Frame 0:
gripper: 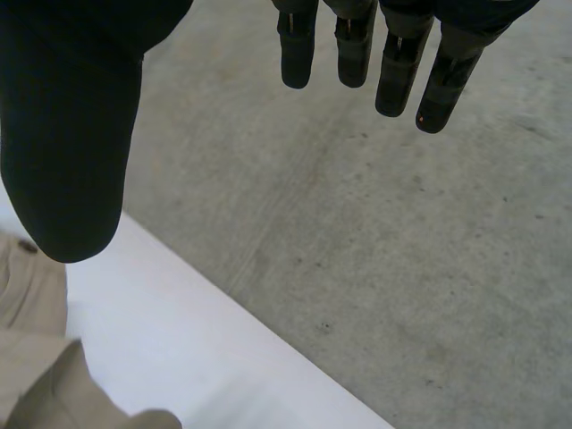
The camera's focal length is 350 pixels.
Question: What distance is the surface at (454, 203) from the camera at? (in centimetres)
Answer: 61.4 centimeters

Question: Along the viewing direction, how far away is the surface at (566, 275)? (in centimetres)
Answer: 55.6 centimeters

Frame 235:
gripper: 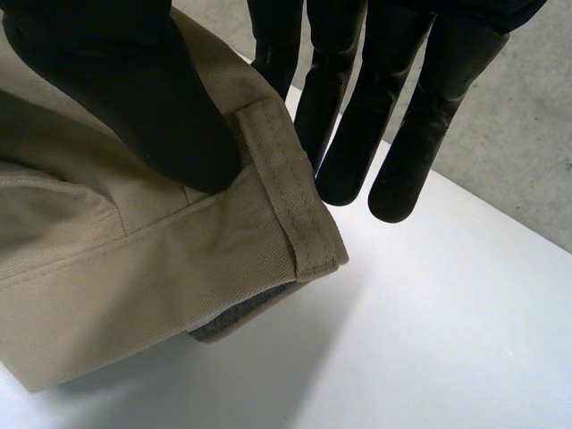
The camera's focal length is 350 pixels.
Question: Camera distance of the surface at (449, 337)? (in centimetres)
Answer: 24.9 centimeters

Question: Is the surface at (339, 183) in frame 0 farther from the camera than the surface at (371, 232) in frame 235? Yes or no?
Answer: Yes

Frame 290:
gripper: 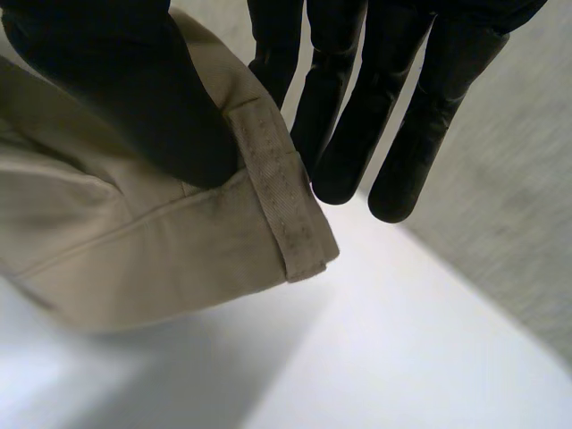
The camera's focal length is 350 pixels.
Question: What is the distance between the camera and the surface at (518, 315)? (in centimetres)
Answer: 59.0 centimeters

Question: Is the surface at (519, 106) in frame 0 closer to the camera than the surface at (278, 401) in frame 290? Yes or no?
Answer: No

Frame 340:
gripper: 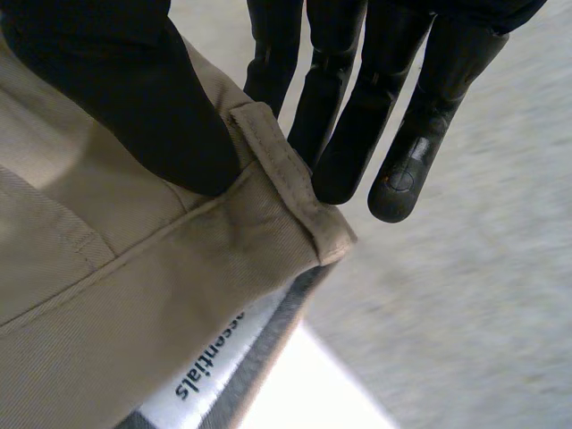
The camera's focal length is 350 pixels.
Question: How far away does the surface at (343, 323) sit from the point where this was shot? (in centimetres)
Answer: 55.7 centimeters

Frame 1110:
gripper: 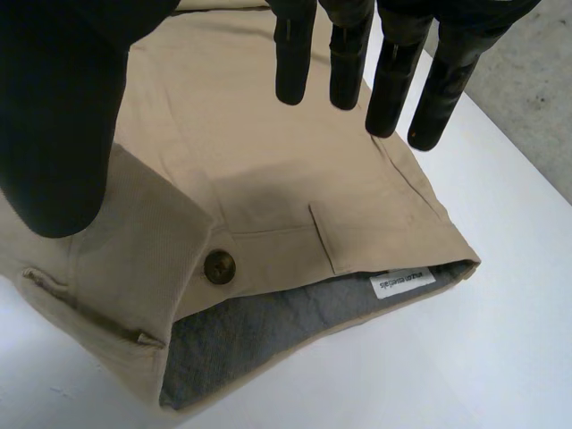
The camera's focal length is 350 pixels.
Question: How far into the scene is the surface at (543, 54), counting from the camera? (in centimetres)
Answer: 58.2 centimeters

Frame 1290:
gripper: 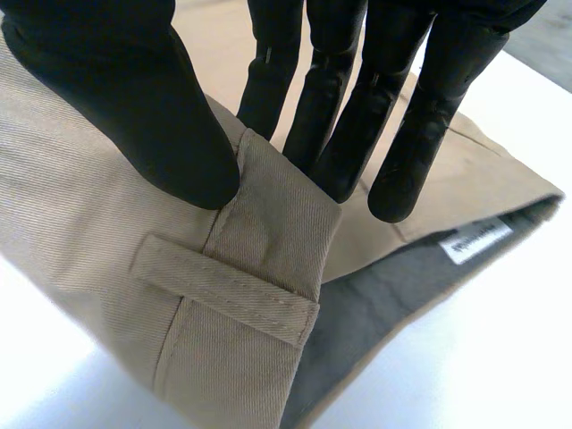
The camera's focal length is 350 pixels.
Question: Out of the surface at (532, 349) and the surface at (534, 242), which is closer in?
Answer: The surface at (532, 349)

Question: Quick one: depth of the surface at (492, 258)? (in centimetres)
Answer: 22.7 centimeters

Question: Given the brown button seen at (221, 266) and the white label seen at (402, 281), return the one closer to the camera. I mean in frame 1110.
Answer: The brown button

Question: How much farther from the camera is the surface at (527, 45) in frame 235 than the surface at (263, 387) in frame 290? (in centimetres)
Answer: 22.1 centimeters

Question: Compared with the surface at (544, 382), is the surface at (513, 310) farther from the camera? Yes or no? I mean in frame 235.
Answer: Yes

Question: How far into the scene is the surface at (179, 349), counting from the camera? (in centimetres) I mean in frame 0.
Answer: 53.0 centimeters

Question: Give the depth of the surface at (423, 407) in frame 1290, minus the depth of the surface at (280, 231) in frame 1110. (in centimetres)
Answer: -8.3 centimeters

